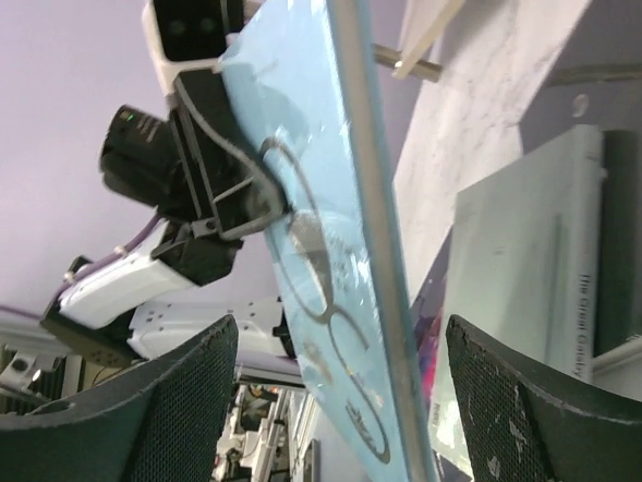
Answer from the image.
**Question:** In the camera image, does the teal book at [521, 278] fail to be on the gripper's right?
**Answer:** no

**Question:** Would the teal book at [521, 278] survive a crop that discards the left half of the image?
**Answer:** yes

